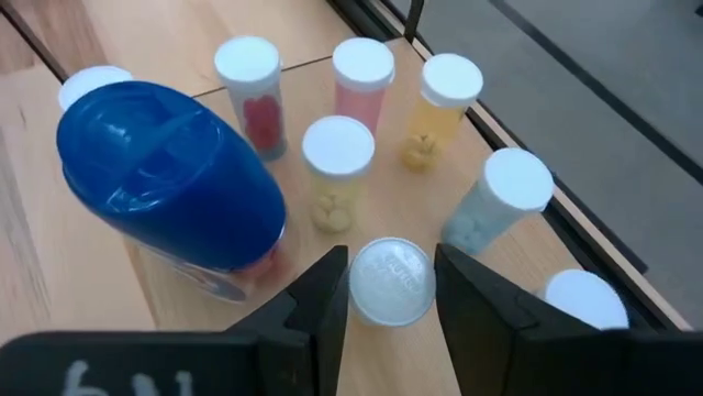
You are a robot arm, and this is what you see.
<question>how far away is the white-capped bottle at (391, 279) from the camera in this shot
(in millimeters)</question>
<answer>109</answer>
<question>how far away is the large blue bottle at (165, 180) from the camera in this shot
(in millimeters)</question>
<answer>87</answer>
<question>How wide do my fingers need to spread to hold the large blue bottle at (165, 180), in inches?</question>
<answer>1.6</answer>
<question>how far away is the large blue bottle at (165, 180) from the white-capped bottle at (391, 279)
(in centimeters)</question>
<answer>6.8</answer>
